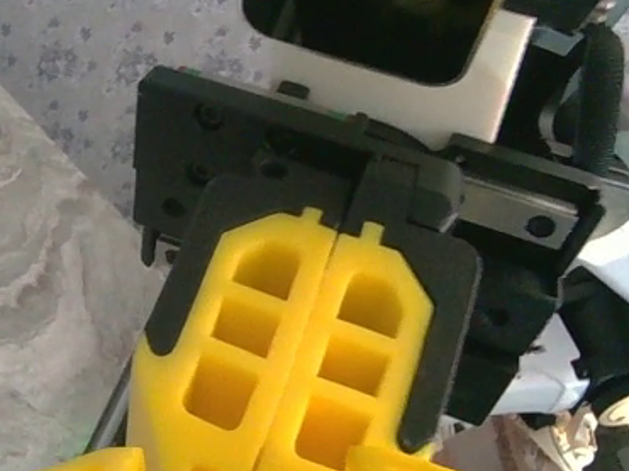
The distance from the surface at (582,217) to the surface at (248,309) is 7.8 cm.
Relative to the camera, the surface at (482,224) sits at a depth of 15.2 cm.
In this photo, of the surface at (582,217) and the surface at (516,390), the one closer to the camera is the surface at (582,217).
